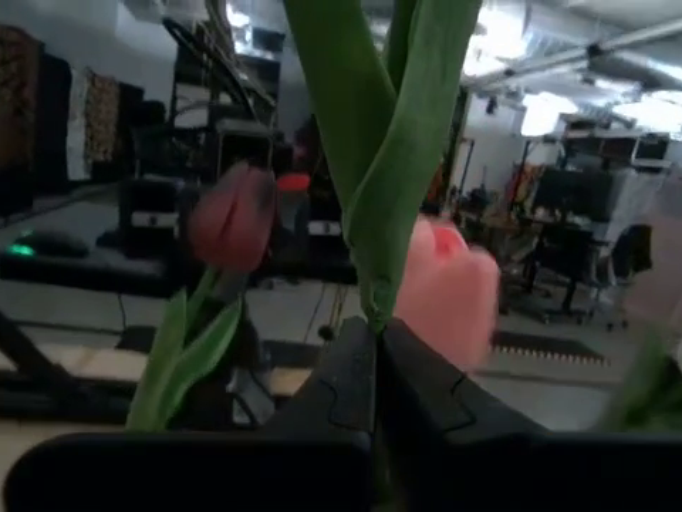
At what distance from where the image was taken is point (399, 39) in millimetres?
93

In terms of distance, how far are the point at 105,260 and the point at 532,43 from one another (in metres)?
4.56

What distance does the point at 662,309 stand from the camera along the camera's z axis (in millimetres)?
4556

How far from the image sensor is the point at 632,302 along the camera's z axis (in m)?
4.72

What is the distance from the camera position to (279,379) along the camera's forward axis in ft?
2.17

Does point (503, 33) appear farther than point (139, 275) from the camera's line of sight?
Yes

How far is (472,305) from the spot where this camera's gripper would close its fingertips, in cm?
2.7

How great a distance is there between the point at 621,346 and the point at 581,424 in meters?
1.80

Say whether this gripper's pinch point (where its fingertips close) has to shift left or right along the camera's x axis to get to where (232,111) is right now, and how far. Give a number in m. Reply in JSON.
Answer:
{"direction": "left", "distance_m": 0.111}

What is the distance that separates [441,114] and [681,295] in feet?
17.88

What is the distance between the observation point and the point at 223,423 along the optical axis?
1.737 feet

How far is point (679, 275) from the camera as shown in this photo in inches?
175.20

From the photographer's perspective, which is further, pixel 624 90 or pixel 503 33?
pixel 624 90

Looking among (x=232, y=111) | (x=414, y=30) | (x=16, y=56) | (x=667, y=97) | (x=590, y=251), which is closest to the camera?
(x=414, y=30)

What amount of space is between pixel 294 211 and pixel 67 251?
2.142 ft

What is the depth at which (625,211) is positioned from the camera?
4376mm

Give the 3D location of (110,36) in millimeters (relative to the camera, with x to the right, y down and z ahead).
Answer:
(-2354, -2233, 4610)

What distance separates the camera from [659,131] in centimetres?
481.4

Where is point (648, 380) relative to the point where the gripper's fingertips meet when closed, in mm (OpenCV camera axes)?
(133, 38, 102)

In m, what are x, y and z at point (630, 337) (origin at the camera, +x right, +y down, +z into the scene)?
(2.655, 0.753, 4.248)

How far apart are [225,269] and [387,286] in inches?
4.67

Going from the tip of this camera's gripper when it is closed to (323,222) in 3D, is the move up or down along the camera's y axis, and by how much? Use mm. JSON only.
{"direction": "up", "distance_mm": 48}

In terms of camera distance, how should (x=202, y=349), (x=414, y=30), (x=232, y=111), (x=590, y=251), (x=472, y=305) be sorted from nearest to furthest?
(x=414, y=30), (x=472, y=305), (x=202, y=349), (x=232, y=111), (x=590, y=251)

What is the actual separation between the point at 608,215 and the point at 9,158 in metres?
5.13

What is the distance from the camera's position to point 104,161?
4925 millimetres

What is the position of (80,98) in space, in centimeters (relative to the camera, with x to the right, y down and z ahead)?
(-264.7, -159.0, 458.5)
